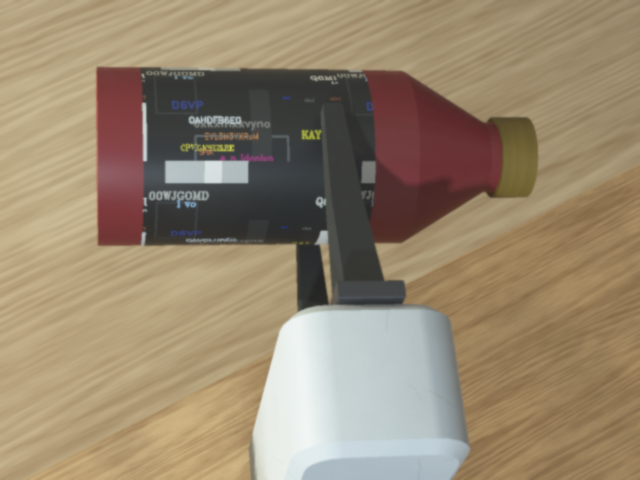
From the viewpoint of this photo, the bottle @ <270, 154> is 1.5ft away.
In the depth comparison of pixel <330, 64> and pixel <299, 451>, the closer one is pixel <299, 451>.
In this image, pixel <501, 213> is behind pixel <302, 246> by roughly 4.1ft.
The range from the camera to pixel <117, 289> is 5.7ft.
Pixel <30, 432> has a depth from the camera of 5.4ft.
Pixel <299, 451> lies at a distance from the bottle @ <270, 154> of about 0.4ft.
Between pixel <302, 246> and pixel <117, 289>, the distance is 4.0ft.
